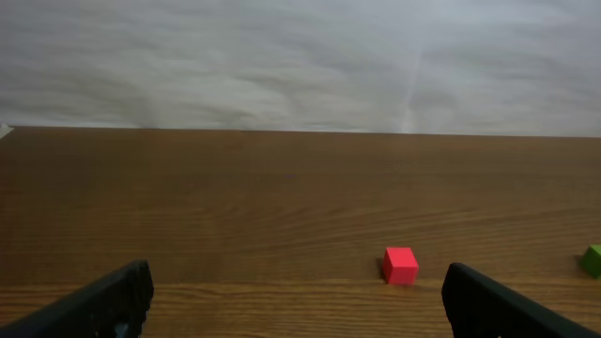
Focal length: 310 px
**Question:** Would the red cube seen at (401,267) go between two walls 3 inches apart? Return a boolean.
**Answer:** true

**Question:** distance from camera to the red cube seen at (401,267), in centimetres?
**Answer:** 29.7

